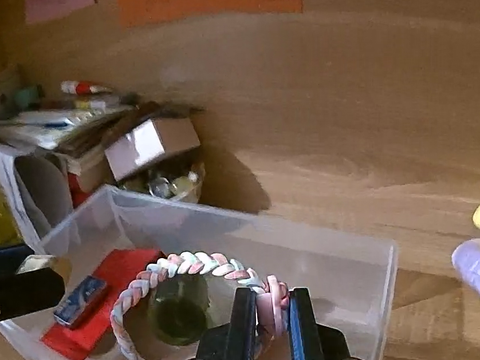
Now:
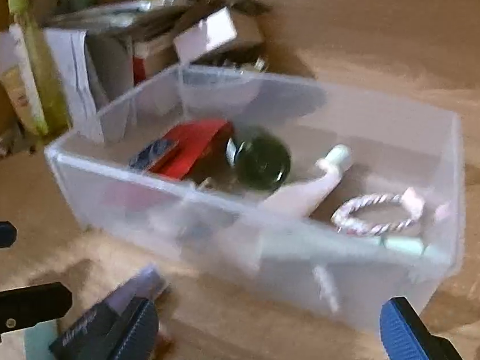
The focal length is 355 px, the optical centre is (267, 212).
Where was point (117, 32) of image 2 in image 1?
[44, 152]
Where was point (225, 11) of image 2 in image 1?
[151, 122]
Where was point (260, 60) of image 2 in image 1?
[194, 171]
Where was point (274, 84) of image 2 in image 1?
[202, 213]
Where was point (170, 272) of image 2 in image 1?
out of view
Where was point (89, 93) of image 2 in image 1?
[27, 217]
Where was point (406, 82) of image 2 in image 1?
[355, 181]
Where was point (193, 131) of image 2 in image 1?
[123, 265]
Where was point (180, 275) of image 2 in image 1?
out of view
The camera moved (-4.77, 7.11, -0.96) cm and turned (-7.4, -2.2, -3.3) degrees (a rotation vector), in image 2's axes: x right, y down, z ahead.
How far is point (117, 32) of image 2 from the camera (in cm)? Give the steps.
In image 1: (44, 152)
Lens distortion: too large to triangulate
Depth by eye ≈ 29.1 cm
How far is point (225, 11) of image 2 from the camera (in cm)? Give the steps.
In image 1: (151, 122)
Lens distortion: too large to triangulate
Depth by eye ≈ 30.8 cm
